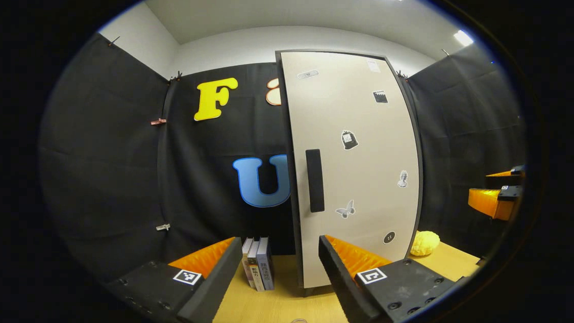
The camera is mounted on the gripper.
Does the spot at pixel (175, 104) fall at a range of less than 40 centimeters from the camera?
no
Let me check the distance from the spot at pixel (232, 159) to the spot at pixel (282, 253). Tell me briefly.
66.1 centimeters or so.
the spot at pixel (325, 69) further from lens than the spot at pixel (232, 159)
no
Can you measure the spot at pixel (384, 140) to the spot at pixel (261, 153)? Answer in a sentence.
I'd say 60.1 centimeters.
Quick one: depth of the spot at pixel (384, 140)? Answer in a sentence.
It's about 36.8 centimeters away.
